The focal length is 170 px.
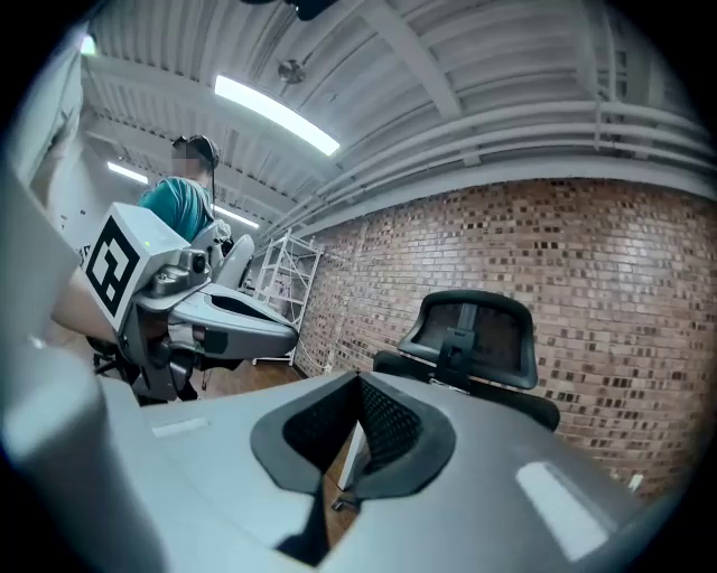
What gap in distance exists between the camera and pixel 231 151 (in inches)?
74.64

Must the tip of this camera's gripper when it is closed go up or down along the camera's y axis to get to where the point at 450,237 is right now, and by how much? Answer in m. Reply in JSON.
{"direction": "up", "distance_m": 0.455}

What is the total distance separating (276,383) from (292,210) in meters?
2.793

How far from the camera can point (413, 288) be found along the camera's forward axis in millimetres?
1375

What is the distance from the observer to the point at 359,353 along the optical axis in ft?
5.267

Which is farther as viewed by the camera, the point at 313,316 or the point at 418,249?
the point at 313,316

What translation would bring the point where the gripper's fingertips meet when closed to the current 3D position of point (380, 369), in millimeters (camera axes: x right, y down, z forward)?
(67, 197, 369)

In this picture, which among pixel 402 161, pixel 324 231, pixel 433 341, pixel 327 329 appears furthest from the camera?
pixel 324 231

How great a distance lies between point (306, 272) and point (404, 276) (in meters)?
1.888

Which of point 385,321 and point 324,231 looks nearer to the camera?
point 385,321

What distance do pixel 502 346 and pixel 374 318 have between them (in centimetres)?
131.7

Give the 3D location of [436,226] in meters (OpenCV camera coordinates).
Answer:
(0.670, -0.535, 1.371)

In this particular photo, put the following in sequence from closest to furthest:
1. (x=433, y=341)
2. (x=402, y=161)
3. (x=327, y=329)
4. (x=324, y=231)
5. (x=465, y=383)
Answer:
(x=465, y=383)
(x=433, y=341)
(x=402, y=161)
(x=327, y=329)
(x=324, y=231)

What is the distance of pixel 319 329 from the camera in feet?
7.052

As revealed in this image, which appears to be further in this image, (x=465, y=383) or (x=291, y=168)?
(x=291, y=168)

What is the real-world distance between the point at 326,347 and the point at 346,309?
553 mm

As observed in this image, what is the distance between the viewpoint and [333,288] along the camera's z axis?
2.180 meters

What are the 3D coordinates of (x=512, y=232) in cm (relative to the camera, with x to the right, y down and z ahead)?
(106.9, -38.6, 91.7)

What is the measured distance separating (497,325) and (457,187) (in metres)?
1.534

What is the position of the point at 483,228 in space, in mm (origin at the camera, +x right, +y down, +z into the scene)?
(930, -441, 1075)

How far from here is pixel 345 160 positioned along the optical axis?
1953mm

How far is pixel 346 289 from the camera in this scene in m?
1.980

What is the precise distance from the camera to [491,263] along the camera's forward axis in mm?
989

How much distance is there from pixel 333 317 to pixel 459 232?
1.608 metres

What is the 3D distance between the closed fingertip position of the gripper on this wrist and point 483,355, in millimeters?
345

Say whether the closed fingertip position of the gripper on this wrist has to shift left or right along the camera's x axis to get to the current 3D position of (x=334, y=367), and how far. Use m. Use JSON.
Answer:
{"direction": "left", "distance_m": 0.288}

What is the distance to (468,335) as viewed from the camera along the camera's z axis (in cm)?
29.2
